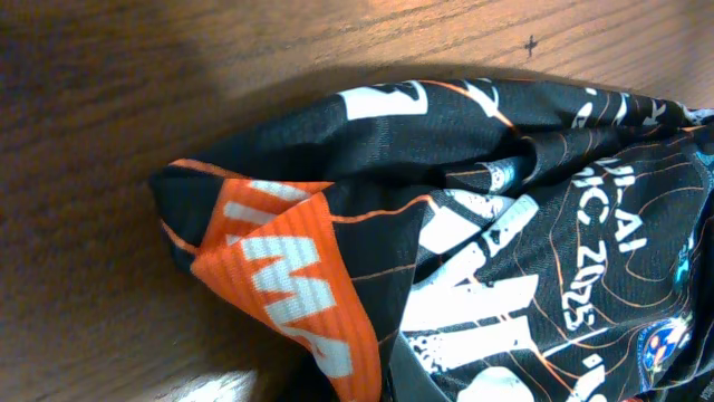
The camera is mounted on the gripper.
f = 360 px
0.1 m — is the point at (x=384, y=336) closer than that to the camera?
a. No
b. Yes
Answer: b
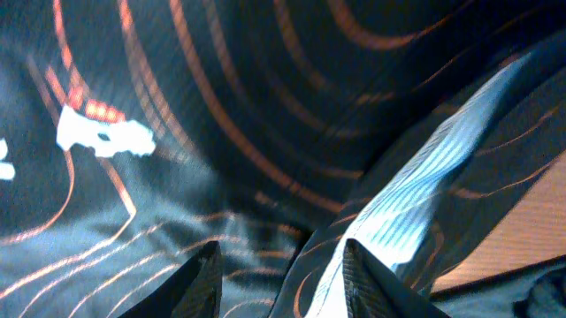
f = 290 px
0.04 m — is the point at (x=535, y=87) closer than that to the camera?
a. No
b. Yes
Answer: a
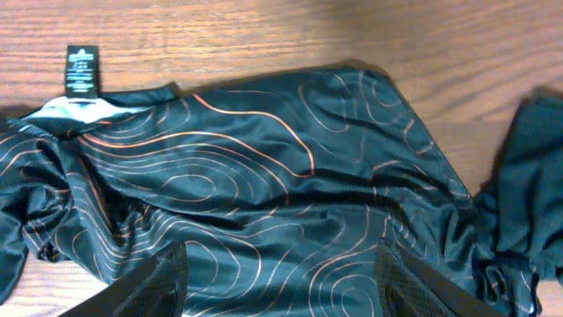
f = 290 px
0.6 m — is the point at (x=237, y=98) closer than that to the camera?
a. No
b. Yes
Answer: b
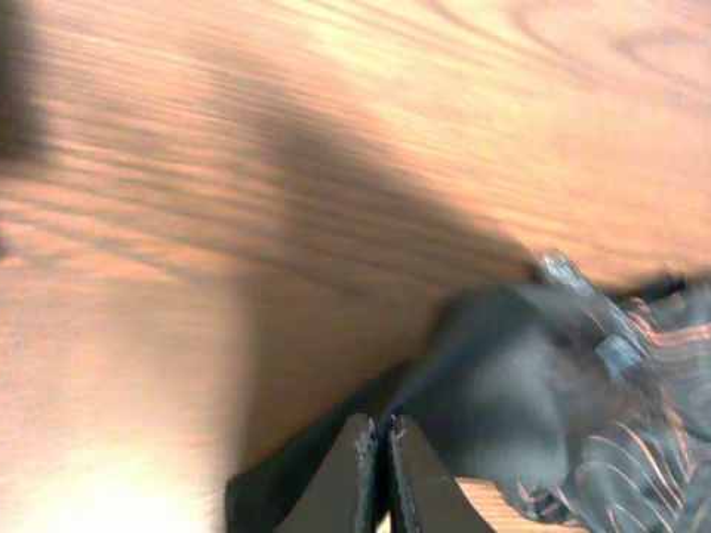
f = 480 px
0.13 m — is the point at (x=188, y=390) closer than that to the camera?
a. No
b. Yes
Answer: a
